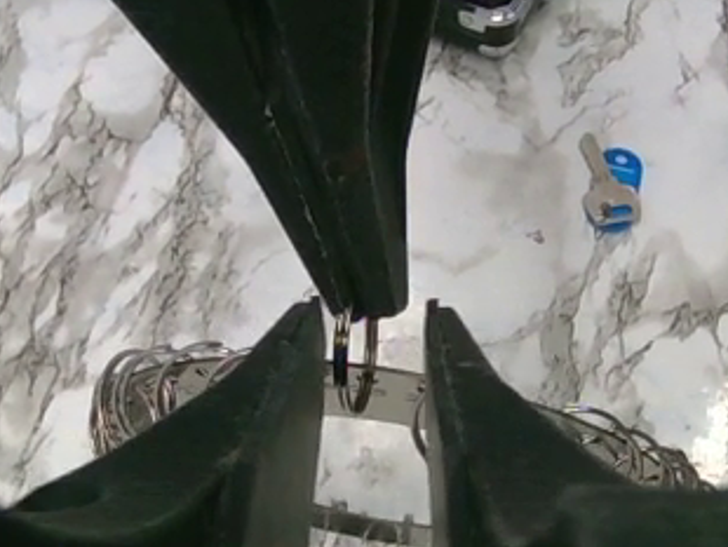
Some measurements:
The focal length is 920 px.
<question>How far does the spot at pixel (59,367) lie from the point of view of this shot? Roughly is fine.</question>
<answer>0.39 m</answer>
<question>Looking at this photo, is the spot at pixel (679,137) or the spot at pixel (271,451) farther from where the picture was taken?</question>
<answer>The spot at pixel (679,137)</answer>
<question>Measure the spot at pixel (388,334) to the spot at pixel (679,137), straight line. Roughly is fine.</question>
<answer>0.18 m</answer>
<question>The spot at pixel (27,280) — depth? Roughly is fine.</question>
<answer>0.42 m</answer>
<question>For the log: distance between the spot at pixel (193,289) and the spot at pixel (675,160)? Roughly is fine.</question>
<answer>0.23 m</answer>
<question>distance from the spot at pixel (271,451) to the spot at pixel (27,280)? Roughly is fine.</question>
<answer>0.35 m</answer>
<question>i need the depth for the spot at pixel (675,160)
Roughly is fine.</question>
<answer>0.44 m</answer>
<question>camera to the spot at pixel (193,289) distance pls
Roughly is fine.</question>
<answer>0.41 m</answer>
